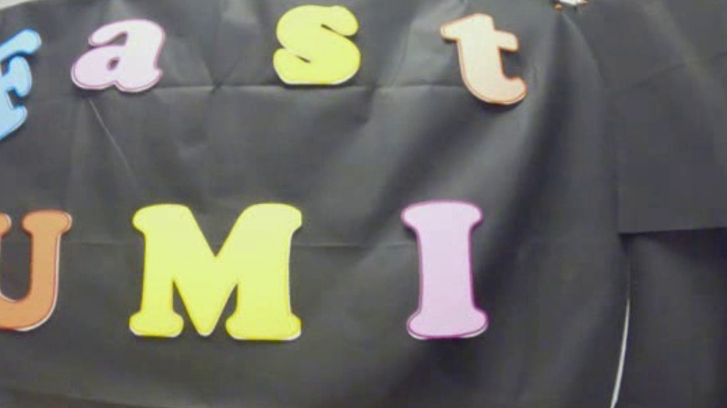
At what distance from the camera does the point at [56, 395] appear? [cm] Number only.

63.9

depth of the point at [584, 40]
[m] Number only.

0.977

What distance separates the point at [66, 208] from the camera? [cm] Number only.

73.7

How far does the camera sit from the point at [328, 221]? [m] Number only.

0.813

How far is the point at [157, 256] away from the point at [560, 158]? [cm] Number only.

87.1

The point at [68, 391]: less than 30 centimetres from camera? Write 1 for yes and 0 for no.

0

